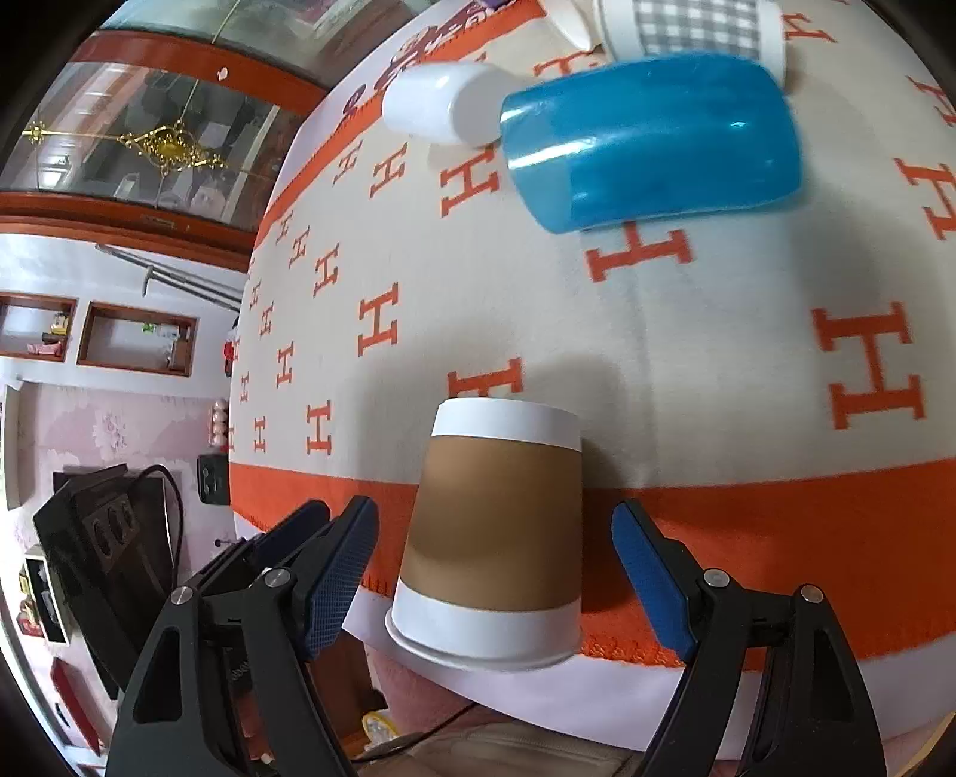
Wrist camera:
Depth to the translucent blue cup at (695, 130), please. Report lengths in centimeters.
7.8 centimeters.

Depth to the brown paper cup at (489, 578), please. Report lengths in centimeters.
10.1 centimeters.

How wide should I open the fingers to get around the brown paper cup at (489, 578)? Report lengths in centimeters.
5.8 centimeters.

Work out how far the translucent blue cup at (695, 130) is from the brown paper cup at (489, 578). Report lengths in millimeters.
156 millimeters.

